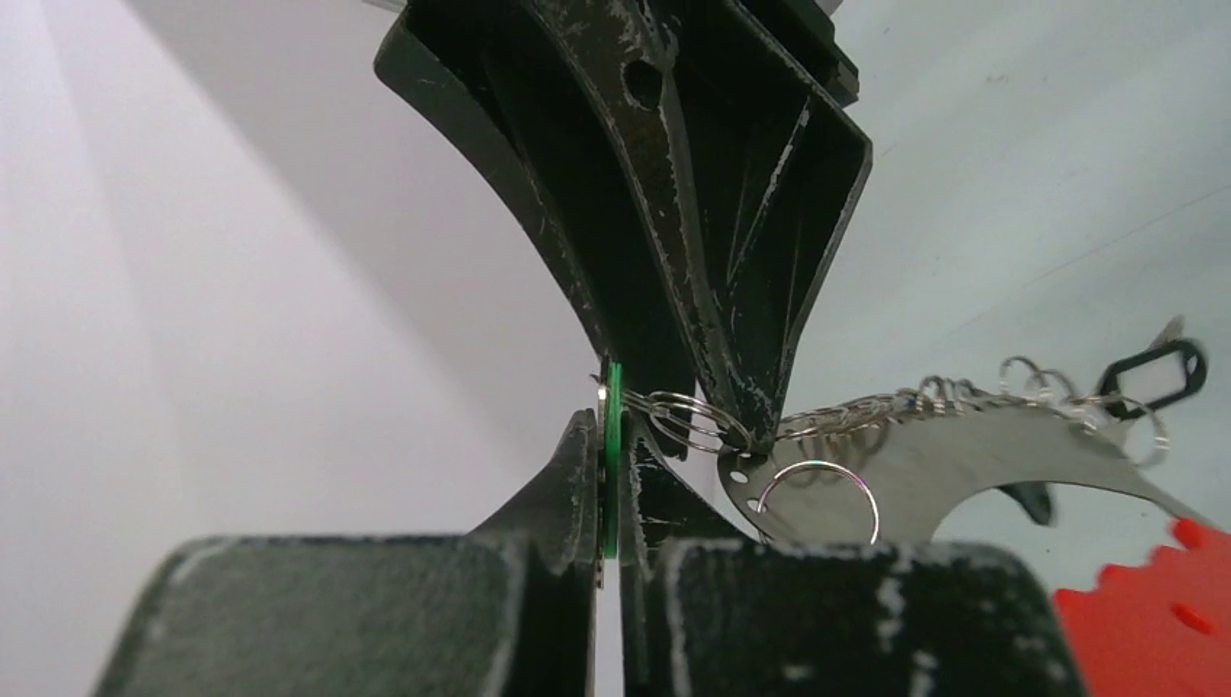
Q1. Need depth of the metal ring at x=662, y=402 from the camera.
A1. about 0.156 m

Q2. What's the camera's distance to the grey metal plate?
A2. about 0.150 m

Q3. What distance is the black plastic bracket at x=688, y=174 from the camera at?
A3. about 0.124 m

